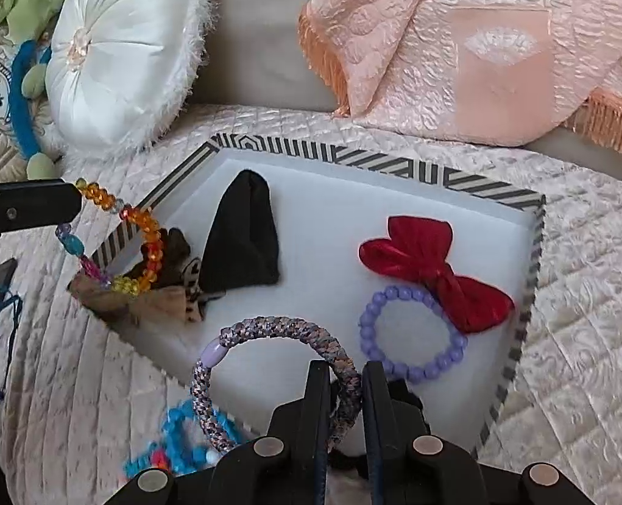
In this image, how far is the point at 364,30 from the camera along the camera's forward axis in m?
0.344

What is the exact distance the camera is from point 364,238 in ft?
0.939

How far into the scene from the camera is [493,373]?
19.1 cm

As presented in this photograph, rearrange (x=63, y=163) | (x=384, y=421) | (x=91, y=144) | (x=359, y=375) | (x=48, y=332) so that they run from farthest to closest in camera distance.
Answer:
1. (x=63, y=163)
2. (x=91, y=144)
3. (x=48, y=332)
4. (x=359, y=375)
5. (x=384, y=421)

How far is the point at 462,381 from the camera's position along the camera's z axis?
0.640 feet

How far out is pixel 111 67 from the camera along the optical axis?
1.368ft

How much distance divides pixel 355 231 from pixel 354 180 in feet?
0.201

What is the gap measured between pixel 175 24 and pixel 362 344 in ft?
1.458

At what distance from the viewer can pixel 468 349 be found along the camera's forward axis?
0.207 metres

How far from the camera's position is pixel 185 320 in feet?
0.815

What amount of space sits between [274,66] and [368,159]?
28.3cm

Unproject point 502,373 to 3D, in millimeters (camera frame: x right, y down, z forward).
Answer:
(103, 64, 177)

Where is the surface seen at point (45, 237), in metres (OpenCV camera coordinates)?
(-0.358, -0.026, 0.416)

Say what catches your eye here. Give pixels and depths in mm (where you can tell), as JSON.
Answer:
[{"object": "braided purple-grey hair tie", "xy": [273, 327]}, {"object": "purple bead bracelet", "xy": [371, 333]}, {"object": "red bow", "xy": [432, 266], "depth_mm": 228}, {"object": "black cloth", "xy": [243, 236], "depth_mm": 266}]

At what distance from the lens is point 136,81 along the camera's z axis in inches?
16.51

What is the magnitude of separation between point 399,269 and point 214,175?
0.251 m

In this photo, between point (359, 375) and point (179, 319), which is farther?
point (179, 319)

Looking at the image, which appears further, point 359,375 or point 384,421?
point 359,375
